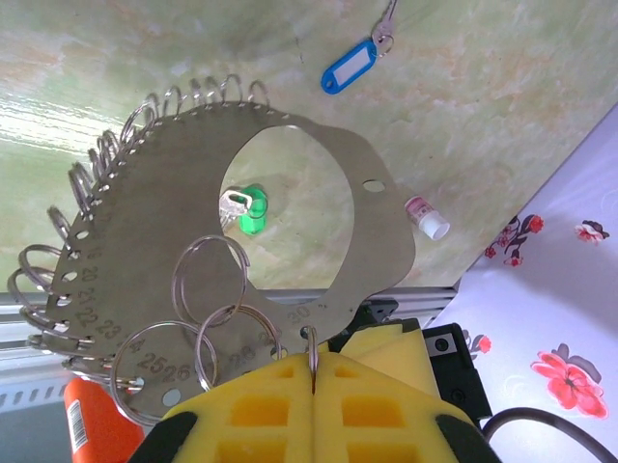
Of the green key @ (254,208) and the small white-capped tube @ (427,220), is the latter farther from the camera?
Yes

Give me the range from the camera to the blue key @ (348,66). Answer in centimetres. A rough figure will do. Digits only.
27

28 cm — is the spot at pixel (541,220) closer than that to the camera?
No

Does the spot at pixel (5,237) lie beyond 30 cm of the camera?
No

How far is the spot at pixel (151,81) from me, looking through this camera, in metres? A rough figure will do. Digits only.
0.21

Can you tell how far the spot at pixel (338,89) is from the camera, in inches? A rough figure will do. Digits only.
11

